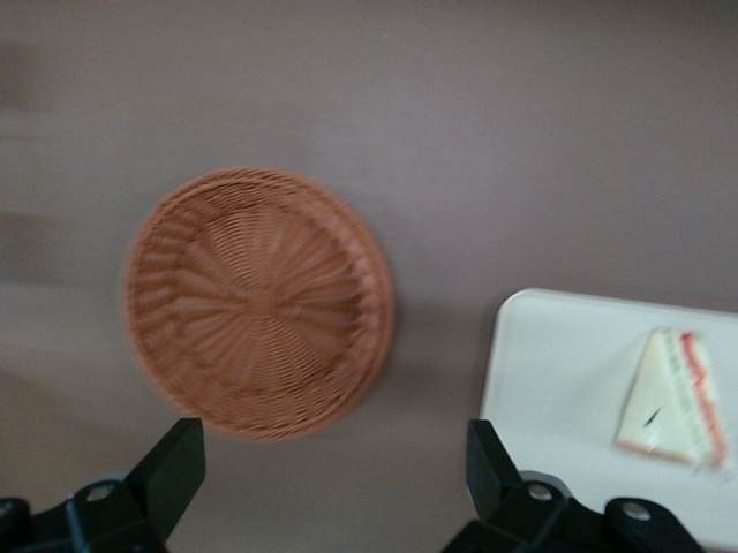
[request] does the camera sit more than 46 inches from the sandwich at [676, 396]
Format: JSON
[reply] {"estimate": false}
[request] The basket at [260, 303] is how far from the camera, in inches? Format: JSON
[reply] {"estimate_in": 20.1}
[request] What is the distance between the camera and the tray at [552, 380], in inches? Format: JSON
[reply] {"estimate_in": 19.8}
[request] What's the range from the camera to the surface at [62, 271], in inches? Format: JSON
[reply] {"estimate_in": 21.3}
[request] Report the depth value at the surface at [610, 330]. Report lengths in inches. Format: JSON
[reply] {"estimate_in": 19.3}
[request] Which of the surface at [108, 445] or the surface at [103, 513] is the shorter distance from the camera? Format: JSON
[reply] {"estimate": "surface at [103, 513]"}
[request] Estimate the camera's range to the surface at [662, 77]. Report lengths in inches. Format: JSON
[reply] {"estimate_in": 18.0}
